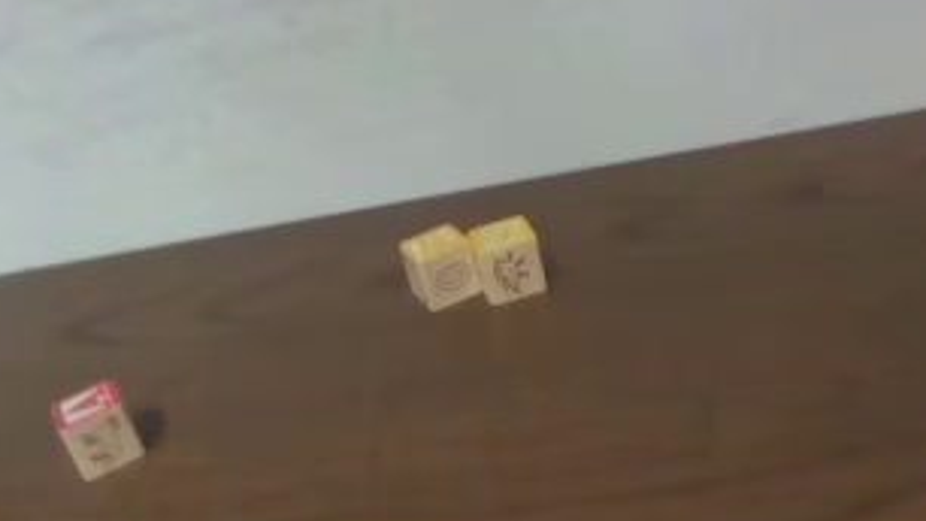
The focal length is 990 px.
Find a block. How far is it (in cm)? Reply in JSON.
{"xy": [440, 262], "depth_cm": 48.5}
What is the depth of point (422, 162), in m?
0.60
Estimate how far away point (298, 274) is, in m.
0.57
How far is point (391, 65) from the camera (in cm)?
57.5
